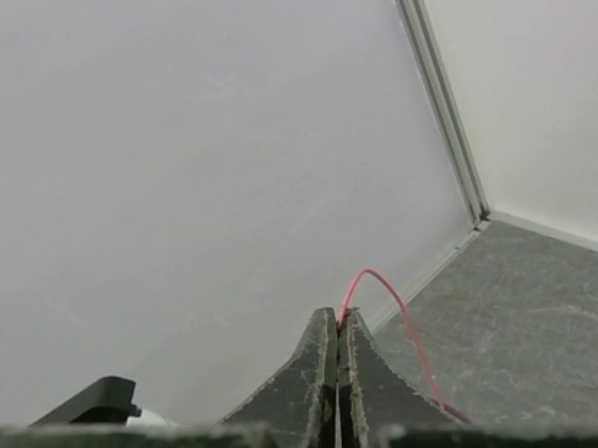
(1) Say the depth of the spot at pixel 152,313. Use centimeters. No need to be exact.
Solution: 81
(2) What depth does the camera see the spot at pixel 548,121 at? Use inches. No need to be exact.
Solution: 32
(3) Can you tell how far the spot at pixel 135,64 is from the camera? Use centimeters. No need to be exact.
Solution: 72
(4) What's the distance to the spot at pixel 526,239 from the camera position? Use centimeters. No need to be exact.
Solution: 95
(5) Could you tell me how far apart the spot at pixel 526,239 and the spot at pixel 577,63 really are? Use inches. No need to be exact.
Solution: 13
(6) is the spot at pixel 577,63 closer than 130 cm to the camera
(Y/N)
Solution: Y
